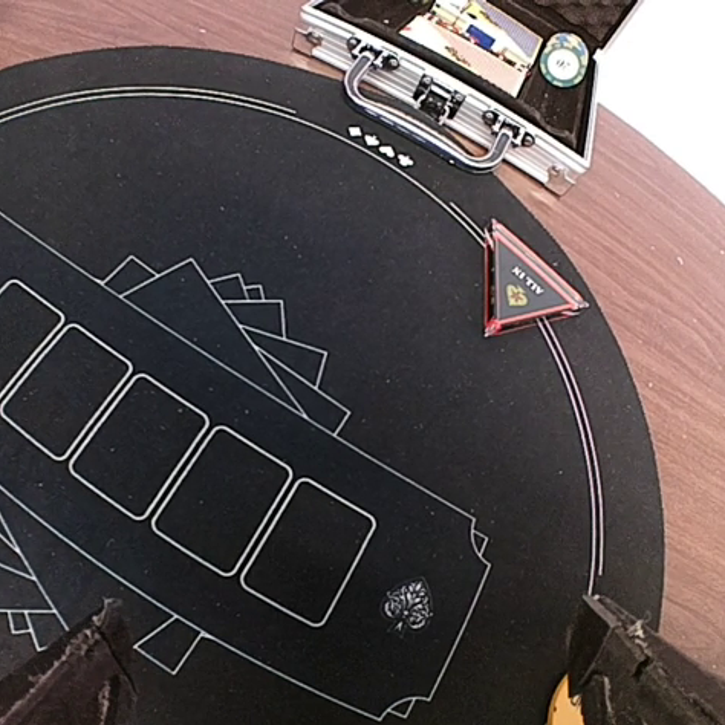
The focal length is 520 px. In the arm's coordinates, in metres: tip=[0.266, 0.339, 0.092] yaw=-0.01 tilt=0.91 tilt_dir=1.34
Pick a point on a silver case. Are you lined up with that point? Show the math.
Silver case: at (320, 37)
Going straight down, the gripper lands at: (293, 626)
Gap right in the image ≈ -0.001 m
Gap up in the image ≈ 0.319 m
Image right, in the arm's axes = (cos(yaw), sin(yaw)) = (cos(-0.01), sin(-0.01)) = (1.000, -0.010)
Image up, in the arm's axes = (-sin(yaw), cos(yaw)) = (0.010, 1.000)
Move = gap right * image right + gap up * image up = -0.001 * (1.000, -0.010) + 0.319 * (0.010, 1.000) = (0.002, 0.319) m
Target = tip + move = (0.266, 0.339) + (0.002, 0.319) = (0.268, 0.658) m
Distance to move = sqrt(0.002^2 + 0.319^2) = 0.319 m
Lined up (within 0.02 m)? 0.319 >= 0.02, so no
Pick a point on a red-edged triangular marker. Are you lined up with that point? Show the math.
Red-edged triangular marker: at (528, 291)
Going straight down, the gripper lands at: (293, 626)
Gap right in the image ≈ 0.113 m
Gap up in the image ≈ 0.152 m
Image right, in the arm's axes = (cos(yaw), sin(yaw)) = (cos(-0.01), sin(-0.01)) = (1.000, -0.010)
Image up, in the arm's axes = (-sin(yaw), cos(yaw)) = (0.010, 1.000)
Move = gap right * image right + gap up * image up = 0.113 * (1.000, -0.010) + 0.152 * (0.010, 1.000) = (0.115, 0.151) m
Target = tip + move = (0.266, 0.339) + (0.115, 0.151) = (0.381, 0.490) m
Distance to move = sqrt(0.115^2 + 0.151^2) = 0.190 m
Lined up (within 0.02 m)? 0.190 >= 0.02, so no
